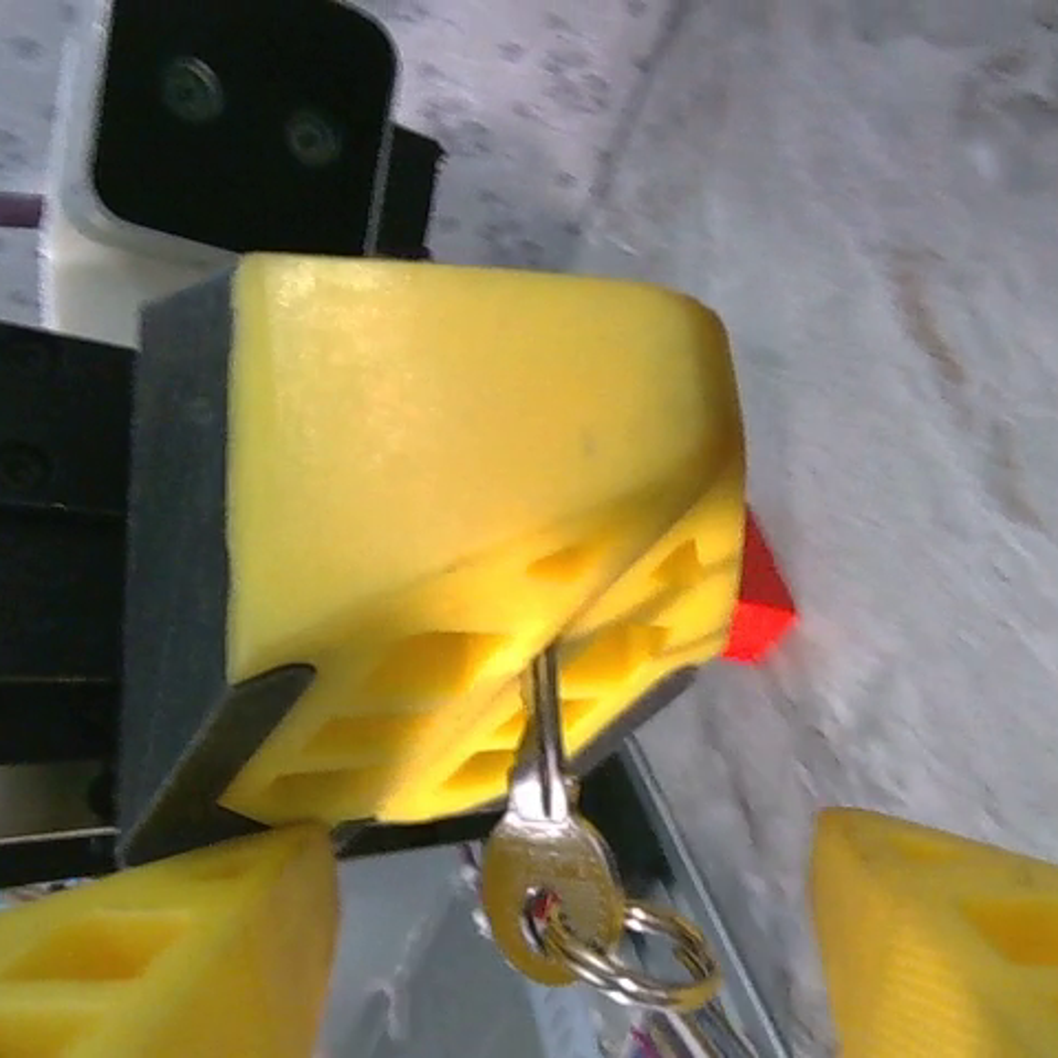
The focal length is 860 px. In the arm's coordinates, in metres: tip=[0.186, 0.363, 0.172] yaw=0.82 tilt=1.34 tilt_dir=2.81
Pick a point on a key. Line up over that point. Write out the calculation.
Key: at (554, 865)
Spot straight below the gripper: (574, 855)
Offset right in the image ≈ 0.017 m (as if seen from straight overhead; perspective puts the point's pixel left of the landing spot)
Offset up in the image ≈ -0.006 m
Image right, in the arm's axes = (cos(yaw), sin(yaw)) = (cos(0.82), sin(0.82)) = (0.682, 0.731)
Image up, in the arm's axes = (-sin(yaw), cos(yaw)) = (-0.731, 0.682)
Move = offset right × image right + offset up × image up = 0.017 × (0.682, 0.731) + (-0.006) × (-0.731, 0.682) = (0.016, 0.008) m
Goal = tip + move = (0.186, 0.363) + (0.016, 0.008) = (0.202, 0.371) m
Length of the move = √(0.016² + 0.008²) = 0.018 m
Lined up to begin with (within 0.02 m)? 0.018 < 0.02, so yes
